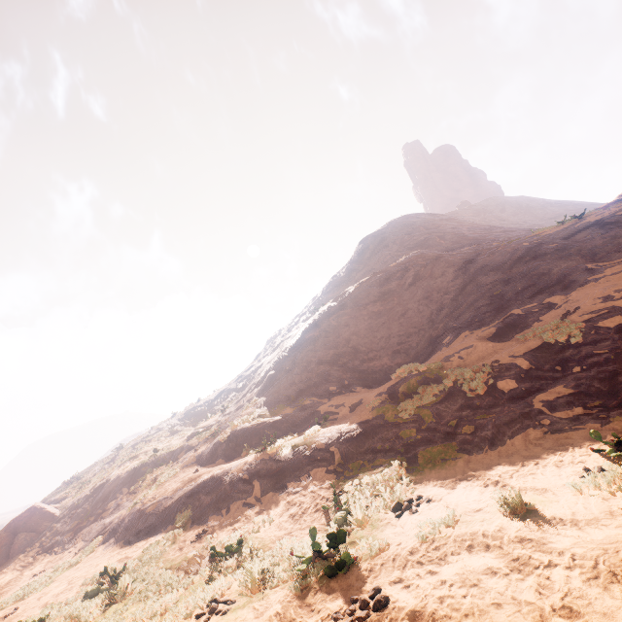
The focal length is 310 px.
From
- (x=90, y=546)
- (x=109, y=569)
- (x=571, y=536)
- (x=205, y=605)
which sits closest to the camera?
(x=571, y=536)

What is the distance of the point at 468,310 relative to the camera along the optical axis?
49.2 ft

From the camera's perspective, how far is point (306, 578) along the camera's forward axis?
5164mm

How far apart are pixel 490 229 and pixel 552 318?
80.2ft

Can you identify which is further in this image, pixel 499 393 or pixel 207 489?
pixel 207 489

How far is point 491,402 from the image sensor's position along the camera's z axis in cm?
839

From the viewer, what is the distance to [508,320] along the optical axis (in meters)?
12.2

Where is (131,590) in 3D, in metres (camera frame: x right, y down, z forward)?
(-4.46, 6.95, 7.73)

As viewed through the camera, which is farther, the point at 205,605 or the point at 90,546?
the point at 90,546

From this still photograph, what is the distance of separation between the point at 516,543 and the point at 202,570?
23.1ft

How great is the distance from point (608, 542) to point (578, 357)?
18.8ft

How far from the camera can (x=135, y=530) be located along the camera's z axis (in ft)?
41.6

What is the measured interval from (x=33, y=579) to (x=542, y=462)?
68.1ft

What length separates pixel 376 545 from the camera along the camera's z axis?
5312 mm

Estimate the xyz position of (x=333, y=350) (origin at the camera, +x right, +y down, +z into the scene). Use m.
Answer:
(1.37, 2.37, 18.69)

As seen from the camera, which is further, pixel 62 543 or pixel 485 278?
pixel 62 543

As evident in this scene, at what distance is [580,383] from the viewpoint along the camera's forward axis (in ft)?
23.8

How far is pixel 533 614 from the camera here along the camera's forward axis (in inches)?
118

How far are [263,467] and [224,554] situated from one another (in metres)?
3.72

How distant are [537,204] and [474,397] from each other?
69921mm

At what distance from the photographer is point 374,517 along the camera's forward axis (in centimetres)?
662

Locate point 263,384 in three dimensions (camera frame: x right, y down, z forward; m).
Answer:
(-3.11, 4.85, 20.55)

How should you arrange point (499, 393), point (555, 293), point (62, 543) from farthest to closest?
point (62, 543)
point (555, 293)
point (499, 393)
